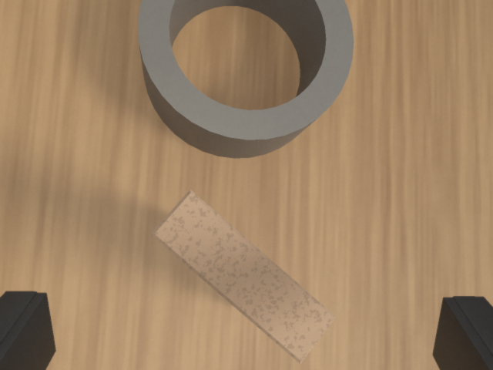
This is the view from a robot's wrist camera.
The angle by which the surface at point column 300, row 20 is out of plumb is 0 deg.
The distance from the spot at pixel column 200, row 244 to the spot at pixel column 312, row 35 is 16.3 cm.
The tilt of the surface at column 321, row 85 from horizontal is 0 deg.
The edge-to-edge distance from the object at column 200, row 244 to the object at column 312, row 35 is 3.9 cm.
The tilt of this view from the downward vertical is 12 deg.
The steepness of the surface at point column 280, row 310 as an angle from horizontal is 0 deg.
